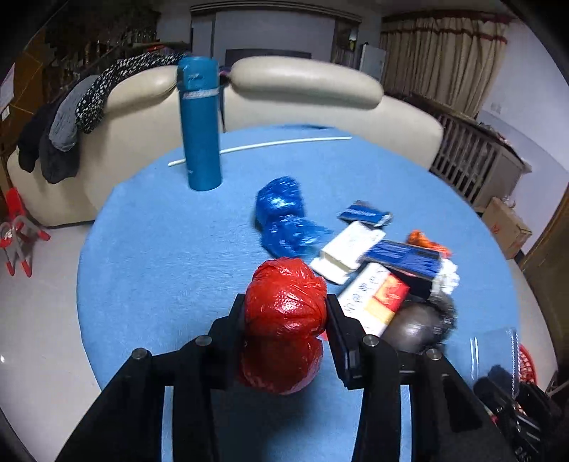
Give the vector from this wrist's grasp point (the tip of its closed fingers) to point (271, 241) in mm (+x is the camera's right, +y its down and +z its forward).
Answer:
(-15, -38, 125)

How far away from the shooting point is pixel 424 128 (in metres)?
0.661

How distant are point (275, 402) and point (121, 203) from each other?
1.298 ft

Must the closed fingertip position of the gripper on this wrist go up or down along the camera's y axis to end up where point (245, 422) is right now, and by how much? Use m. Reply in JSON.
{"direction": "down", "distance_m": 0.113}

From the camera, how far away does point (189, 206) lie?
0.325 meters

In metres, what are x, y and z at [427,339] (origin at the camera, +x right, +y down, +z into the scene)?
(0.127, 0.085, 0.149)

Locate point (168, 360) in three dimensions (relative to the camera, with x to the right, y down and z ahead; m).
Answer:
(-0.044, 0.044, 0.065)

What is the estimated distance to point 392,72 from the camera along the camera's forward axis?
2.798 m

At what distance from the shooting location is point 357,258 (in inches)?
9.94

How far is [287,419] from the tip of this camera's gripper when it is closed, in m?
0.113

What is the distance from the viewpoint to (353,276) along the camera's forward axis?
254 millimetres

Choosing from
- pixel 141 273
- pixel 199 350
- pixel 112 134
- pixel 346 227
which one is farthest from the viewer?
pixel 112 134

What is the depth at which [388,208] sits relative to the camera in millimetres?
376

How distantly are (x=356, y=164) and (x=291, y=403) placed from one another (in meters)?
0.517

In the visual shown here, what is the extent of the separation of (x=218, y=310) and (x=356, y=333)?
0.164m

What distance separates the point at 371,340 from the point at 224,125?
0.774 m

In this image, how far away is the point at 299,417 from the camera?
5.58 inches

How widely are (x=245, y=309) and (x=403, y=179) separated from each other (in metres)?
0.542

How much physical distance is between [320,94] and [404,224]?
0.525 metres

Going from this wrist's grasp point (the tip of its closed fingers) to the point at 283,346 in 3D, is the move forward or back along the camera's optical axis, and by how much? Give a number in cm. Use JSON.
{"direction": "back", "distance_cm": 4.0}

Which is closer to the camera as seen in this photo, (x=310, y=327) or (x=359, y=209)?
(x=310, y=327)

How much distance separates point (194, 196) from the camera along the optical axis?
13.55 inches

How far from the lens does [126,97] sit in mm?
477

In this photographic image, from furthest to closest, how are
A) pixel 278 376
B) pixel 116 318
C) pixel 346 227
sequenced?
pixel 346 227, pixel 116 318, pixel 278 376

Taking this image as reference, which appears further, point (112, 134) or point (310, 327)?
point (112, 134)

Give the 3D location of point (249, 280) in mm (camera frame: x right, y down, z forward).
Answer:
(-39, 42, 240)

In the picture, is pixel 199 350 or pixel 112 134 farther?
pixel 112 134
